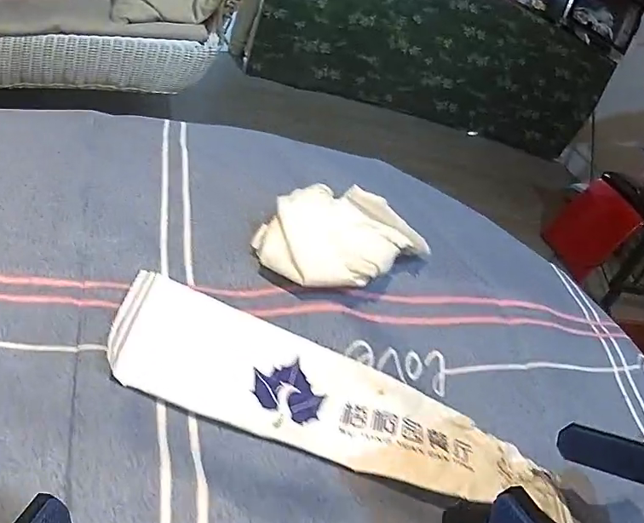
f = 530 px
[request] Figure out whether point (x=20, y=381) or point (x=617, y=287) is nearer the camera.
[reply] Point (x=20, y=381).
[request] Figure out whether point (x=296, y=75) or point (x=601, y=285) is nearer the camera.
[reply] Point (x=601, y=285).
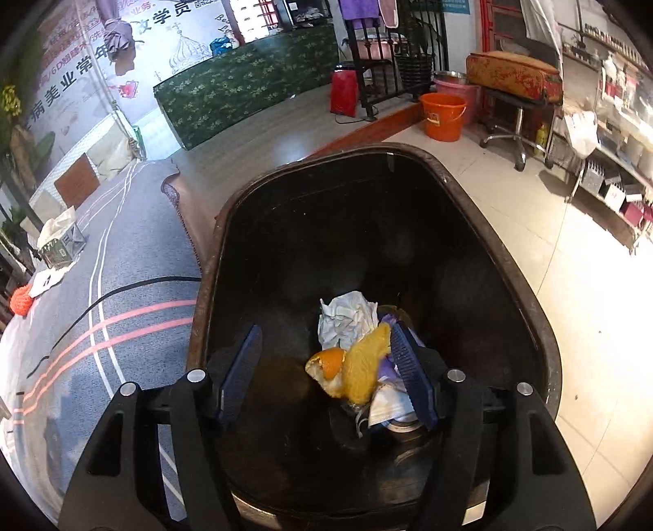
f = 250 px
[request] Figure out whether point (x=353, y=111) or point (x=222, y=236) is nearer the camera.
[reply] Point (x=222, y=236).
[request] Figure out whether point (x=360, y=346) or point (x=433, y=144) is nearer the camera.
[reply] Point (x=360, y=346).
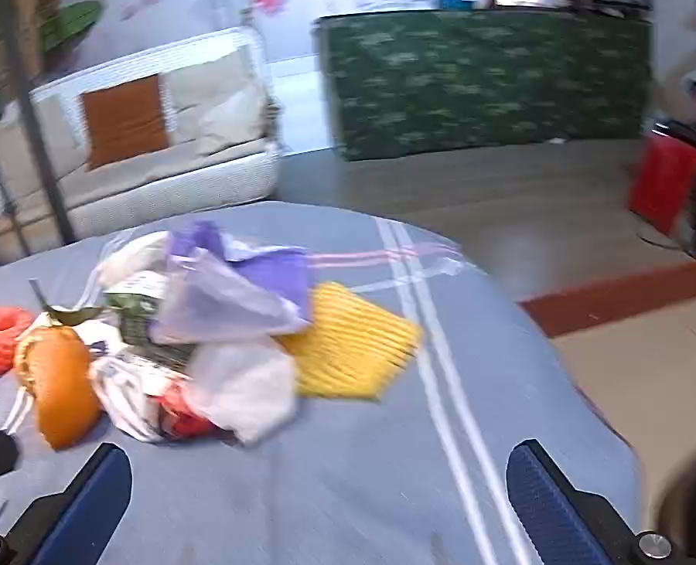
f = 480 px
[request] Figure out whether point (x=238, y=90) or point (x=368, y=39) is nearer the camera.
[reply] Point (x=238, y=90).
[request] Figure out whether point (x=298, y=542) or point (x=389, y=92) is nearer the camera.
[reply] Point (x=298, y=542).
